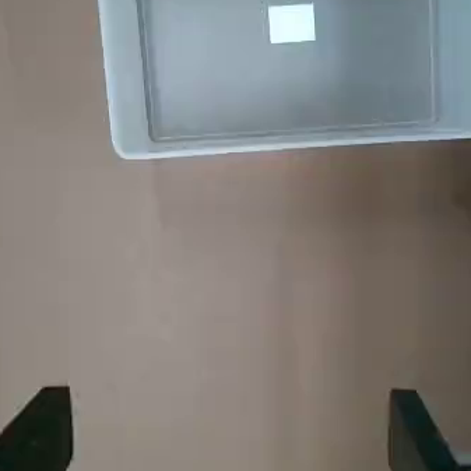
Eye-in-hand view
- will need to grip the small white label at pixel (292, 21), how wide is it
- Roughly 4.6 centimeters.
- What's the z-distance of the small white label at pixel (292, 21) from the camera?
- Roughly 54.2 centimeters.
